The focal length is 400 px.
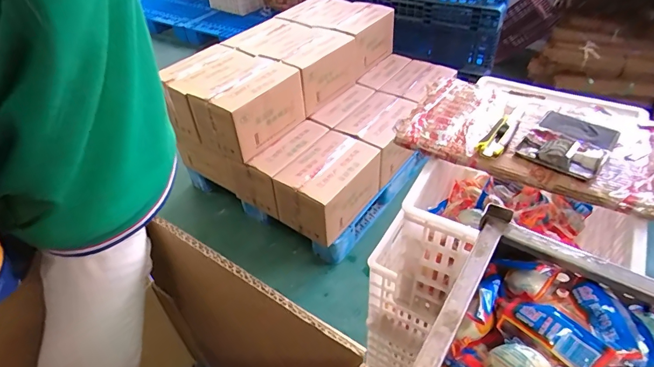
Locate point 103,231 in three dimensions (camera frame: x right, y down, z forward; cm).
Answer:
(-14.3, 3.1, 25.7)

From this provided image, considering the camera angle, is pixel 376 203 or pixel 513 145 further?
pixel 376 203

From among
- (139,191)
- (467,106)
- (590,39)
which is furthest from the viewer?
(590,39)

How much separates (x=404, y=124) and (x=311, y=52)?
4.150 feet

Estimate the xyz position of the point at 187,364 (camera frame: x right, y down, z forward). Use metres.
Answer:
(-0.190, 0.246, 0.547)

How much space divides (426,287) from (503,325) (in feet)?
1.078

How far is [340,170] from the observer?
5.239 ft

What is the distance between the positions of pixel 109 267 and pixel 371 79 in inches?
73.45

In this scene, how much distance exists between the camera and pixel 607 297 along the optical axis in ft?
1.232

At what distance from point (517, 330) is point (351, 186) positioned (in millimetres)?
1233

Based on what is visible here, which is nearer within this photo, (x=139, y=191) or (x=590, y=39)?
(x=139, y=191)

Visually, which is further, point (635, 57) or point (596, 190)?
point (635, 57)

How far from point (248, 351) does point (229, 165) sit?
4.442 ft

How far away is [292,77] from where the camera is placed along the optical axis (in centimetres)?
167.1

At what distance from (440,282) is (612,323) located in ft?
1.075

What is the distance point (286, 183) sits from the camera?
157.4 cm

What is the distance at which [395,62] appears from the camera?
7.028 ft

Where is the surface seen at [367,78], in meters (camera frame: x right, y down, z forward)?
(0.204, -0.525, 2.008)

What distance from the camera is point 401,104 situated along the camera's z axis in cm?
185.3

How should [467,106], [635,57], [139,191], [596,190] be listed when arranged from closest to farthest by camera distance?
[139,191] → [596,190] → [467,106] → [635,57]

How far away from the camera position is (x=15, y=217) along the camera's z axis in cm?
22.8

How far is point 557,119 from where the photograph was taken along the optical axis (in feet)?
2.140

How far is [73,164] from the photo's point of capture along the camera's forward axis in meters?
0.213
